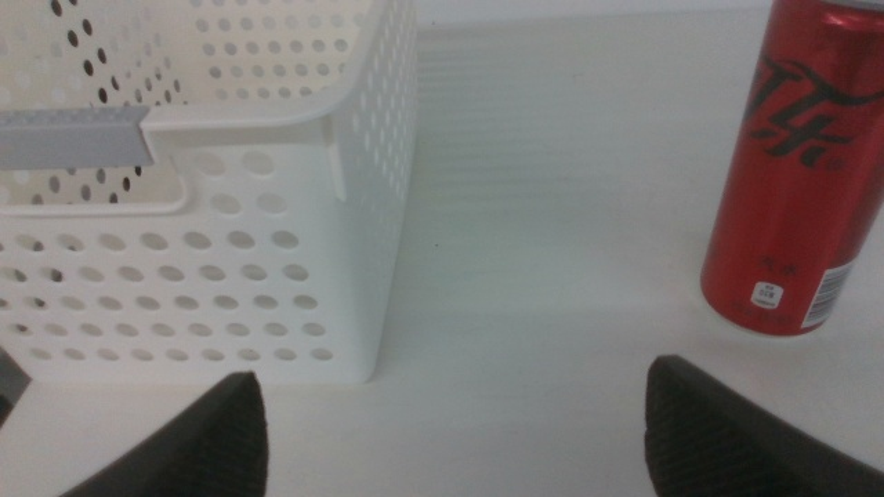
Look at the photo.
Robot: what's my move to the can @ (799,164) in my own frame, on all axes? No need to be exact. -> Right 12 cm, then up 2 cm, then forward 11 cm.
